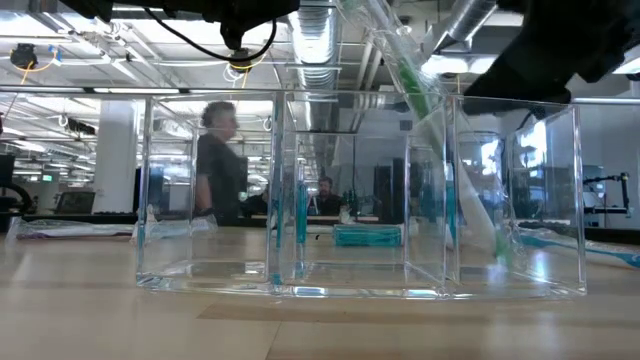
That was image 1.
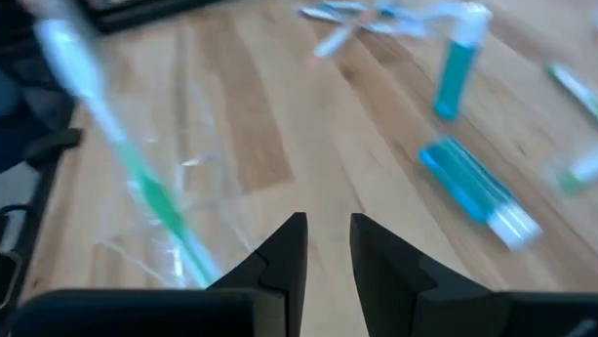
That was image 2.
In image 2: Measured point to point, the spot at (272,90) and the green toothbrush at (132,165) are 16.5 centimeters apart.
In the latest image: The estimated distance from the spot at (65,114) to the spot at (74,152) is 8.5 centimeters.
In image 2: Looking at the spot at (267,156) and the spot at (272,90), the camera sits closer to the spot at (267,156).
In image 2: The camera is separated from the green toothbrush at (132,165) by 31.4 centimeters.
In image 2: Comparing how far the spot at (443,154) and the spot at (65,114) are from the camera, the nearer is the spot at (443,154).
